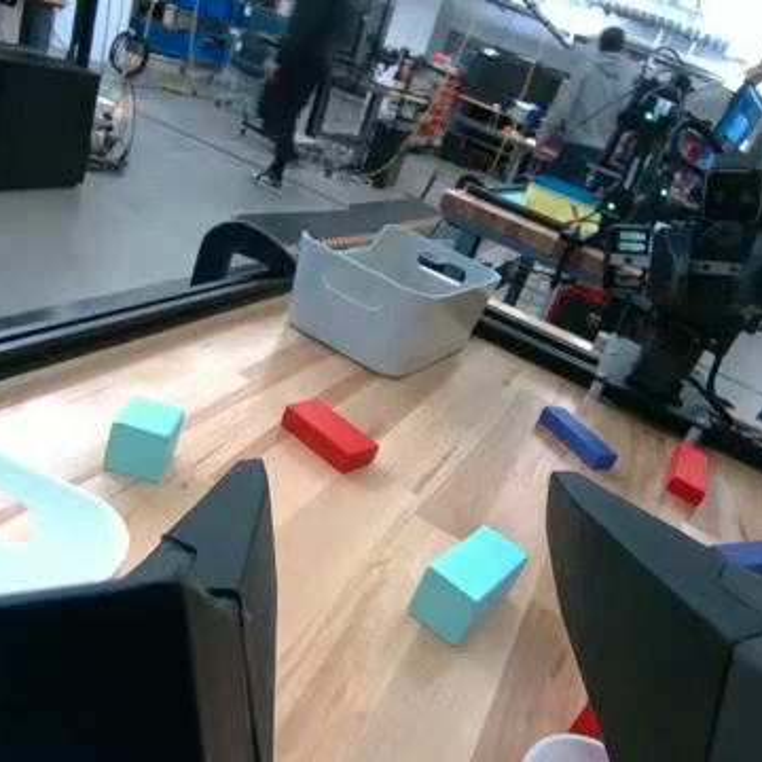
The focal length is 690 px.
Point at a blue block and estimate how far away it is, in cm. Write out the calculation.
Location: (468, 581)
Opposite edges: (438, 556), (494, 605)
Apparent size = √((494 − 438)² + (605 − 556)²) = 74 px
True size ≈ 3.5 cm
Distance from the camera = focal length × true size ÷ apparent size = 690 × 3.5 ÷ 74 = 32.6 cm
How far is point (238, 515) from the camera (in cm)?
8.3
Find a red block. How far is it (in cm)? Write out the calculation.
Location: (312, 422)
Opposite edges: (291, 404), (368, 464)
Apparent size = √((368 − 291)² + (464 − 404)²) = 98 px
True size ≈ 6.3 cm
Distance from the camera = focal length × true size ÷ apparent size = 690 × 6.3 ÷ 98 = 44.4 cm
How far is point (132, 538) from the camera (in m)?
0.314
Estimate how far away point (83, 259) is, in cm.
272.6
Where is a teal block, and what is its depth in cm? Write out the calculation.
Location: (142, 434)
Opposite edges: (132, 475), (153, 401)
Apparent size = √((153 − 132)² + (475 − 401)²) = 77 px
True size ≈ 3.9 cm
Distance from the camera = focal length × true size ÷ apparent size = 690 × 3.9 ÷ 77 = 34.9 cm
